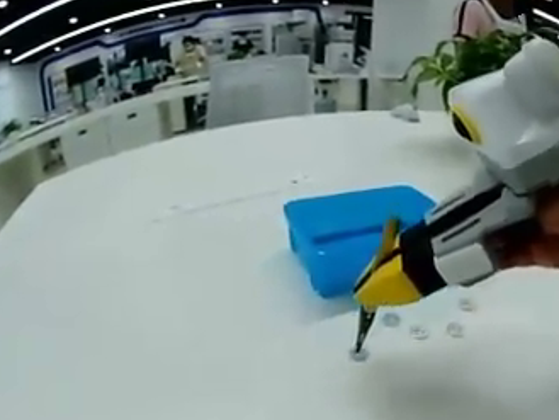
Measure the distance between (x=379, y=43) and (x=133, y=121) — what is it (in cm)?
210.8

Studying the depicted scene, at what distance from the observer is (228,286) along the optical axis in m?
0.374

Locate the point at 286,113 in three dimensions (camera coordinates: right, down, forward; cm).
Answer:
(1.5, -42.3, 152.9)

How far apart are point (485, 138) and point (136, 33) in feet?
18.073

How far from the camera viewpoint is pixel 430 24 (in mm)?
2409

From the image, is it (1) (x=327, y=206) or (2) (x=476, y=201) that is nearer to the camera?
(2) (x=476, y=201)

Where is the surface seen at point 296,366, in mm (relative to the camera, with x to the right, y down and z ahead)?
(11, 124, 267)

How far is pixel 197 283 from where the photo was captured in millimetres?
387

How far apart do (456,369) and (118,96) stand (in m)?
5.302

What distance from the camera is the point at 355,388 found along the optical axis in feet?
0.788

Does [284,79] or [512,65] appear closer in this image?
[512,65]

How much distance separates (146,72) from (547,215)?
5.246 meters

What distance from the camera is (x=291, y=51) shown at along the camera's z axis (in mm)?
2935

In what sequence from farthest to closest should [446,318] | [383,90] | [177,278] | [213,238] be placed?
[383,90] > [213,238] > [177,278] > [446,318]

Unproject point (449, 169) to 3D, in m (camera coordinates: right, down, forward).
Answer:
(0.326, -0.093, 0.652)

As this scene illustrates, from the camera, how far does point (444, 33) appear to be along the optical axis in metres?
2.311

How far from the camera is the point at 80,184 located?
822mm

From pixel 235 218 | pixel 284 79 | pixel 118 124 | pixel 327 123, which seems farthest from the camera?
pixel 118 124

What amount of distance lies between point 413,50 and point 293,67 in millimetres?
1620

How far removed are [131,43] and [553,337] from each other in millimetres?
5490

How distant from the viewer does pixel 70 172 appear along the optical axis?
961 mm

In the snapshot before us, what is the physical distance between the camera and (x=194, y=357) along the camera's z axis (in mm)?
288

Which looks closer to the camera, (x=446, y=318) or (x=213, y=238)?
(x=446, y=318)
